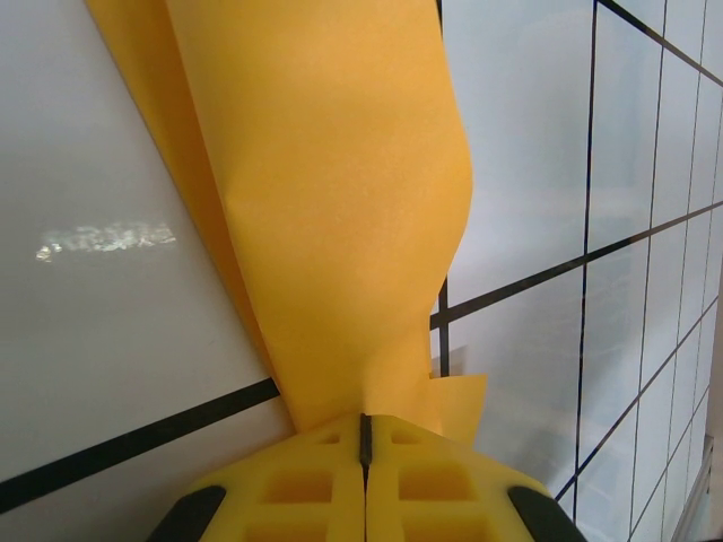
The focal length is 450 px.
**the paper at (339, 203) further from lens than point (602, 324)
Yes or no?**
no

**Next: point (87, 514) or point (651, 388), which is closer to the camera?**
point (87, 514)

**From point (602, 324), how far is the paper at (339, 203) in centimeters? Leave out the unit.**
17.5

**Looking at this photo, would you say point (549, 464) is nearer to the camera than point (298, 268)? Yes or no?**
no

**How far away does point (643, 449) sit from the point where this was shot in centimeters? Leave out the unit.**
29.1

